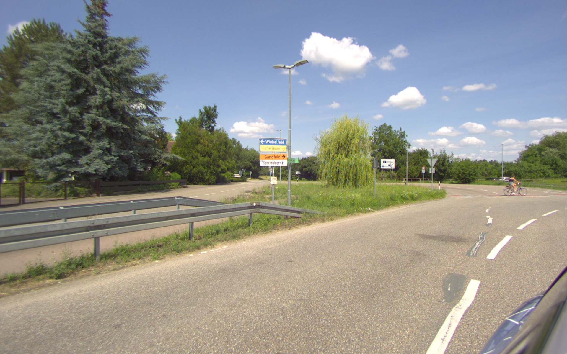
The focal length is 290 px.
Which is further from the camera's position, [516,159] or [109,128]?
[516,159]

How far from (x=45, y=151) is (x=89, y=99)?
4388mm

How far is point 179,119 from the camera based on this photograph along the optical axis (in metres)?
60.7

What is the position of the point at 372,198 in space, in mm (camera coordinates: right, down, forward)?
(4769, 1249, 15006)

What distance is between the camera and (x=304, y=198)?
46.4 ft

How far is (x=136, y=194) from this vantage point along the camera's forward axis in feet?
70.6

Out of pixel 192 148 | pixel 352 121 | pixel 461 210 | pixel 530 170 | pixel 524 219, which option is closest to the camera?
pixel 524 219

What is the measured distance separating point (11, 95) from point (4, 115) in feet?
6.61

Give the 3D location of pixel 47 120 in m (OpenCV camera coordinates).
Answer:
(-16.06, -3.51, 20.27)

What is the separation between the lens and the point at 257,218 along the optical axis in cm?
896

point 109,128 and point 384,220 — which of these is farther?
point 109,128

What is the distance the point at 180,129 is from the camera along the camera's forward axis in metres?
43.6

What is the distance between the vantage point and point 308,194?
54.7 ft

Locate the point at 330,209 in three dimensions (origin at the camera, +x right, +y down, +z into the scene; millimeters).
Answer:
(1998, 1341, 11563)

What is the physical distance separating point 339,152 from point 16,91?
34.8 metres

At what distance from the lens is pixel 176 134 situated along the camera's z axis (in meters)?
44.8

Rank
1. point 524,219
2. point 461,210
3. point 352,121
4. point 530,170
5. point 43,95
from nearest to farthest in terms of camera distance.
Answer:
point 524,219, point 461,210, point 43,95, point 352,121, point 530,170

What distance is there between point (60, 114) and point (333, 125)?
2953cm

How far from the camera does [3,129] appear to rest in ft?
88.8

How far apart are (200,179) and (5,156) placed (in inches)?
885

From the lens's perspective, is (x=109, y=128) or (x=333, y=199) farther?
(x=109, y=128)

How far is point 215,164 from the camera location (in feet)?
145

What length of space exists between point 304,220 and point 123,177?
1993cm
